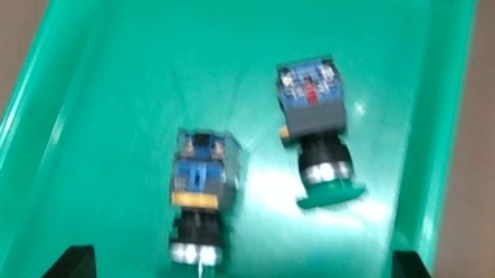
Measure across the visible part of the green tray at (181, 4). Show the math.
Physical size ~ 25.0 cm
Edge pixels: (1, 124), (443, 197)
Apparent size = sqrt((443 - 1)**2 + (197 - 124)**2) = 448 px
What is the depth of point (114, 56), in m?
0.323
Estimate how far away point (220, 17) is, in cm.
32.4
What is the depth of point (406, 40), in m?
0.308
